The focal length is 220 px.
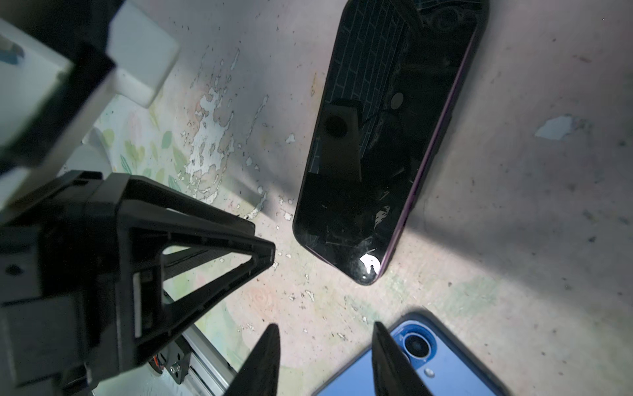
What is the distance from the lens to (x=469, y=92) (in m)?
0.11

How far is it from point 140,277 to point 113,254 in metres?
0.01

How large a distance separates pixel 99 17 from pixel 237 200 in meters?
0.15

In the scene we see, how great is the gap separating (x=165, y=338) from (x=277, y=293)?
0.11 meters

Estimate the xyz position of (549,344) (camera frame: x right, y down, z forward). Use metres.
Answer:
(0.115, 0.064, 0.112)

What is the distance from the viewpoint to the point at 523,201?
108 millimetres

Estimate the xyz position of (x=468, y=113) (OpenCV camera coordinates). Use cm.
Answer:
(7.5, -4.5, 11.4)

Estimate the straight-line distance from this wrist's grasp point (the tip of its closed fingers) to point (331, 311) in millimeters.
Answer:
86

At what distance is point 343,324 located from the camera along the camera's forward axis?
0.17 meters

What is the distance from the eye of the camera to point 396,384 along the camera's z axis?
0.209 ft

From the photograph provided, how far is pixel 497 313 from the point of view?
12.1 cm

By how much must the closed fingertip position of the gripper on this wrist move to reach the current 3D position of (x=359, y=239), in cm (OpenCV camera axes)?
(2.5, -3.1, 4.6)

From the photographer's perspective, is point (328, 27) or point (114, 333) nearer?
point (114, 333)

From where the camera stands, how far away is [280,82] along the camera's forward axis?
6.53 inches

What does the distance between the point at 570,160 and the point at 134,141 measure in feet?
1.34

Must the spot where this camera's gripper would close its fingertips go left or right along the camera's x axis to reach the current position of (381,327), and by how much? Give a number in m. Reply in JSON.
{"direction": "right", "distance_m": 0.025}

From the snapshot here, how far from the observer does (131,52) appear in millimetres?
73

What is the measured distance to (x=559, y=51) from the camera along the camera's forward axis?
95 millimetres

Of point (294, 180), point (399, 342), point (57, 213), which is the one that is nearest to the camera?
point (57, 213)

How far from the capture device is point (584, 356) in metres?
0.11

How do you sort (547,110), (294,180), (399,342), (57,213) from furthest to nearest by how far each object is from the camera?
(294,180)
(399,342)
(547,110)
(57,213)

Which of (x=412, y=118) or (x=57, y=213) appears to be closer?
(x=57, y=213)

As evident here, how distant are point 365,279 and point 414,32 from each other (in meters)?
0.13

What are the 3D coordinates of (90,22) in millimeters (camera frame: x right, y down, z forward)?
(-69, -51, 67)

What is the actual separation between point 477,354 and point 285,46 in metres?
0.22

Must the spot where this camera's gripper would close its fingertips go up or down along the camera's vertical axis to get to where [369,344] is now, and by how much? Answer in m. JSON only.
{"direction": "down", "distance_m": 0.043}
